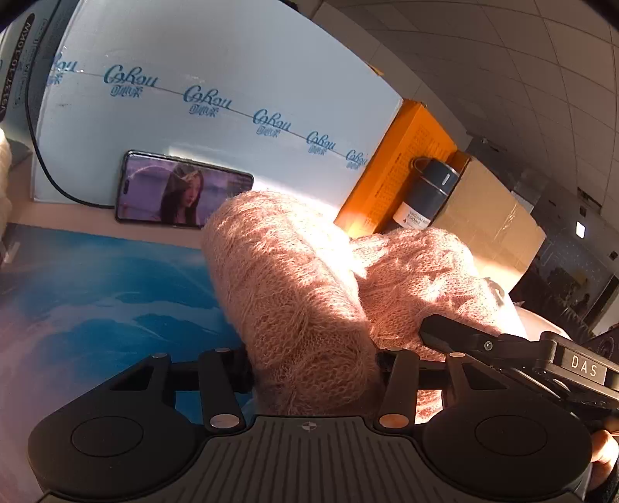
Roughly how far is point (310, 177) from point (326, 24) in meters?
4.188

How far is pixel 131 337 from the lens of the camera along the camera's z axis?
16.1cm

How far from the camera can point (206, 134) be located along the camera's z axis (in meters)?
0.275

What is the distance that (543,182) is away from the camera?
4128 millimetres

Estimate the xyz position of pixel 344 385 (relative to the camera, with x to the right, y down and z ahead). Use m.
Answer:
(0.013, 0.044, 0.100)

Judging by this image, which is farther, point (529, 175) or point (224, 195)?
point (529, 175)

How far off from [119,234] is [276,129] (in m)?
0.217

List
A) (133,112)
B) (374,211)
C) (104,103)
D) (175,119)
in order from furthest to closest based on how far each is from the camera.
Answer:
(374,211) > (175,119) > (133,112) > (104,103)

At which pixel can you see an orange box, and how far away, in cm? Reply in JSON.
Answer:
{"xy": [399, 170], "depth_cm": 48.3}

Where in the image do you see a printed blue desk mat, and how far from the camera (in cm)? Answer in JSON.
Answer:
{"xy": [97, 294], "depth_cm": 16.9}

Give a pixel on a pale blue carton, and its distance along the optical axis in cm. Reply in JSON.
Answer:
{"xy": [232, 97], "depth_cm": 26.3}

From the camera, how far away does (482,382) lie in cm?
7.9

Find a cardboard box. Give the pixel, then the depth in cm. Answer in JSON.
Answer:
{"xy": [488, 217], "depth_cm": 57.1}

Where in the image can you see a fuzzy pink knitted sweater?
(302, 279)

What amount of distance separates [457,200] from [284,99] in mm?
417

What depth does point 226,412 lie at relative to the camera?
65mm

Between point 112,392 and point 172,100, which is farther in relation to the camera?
point 172,100

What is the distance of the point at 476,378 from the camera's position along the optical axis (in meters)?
0.081

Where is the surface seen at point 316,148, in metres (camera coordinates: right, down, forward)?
(0.008, -0.165, 0.380)

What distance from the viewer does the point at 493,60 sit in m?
2.054

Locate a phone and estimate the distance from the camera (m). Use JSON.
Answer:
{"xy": [182, 190], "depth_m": 0.284}

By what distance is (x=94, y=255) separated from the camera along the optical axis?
196 mm

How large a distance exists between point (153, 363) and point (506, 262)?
2.692 feet
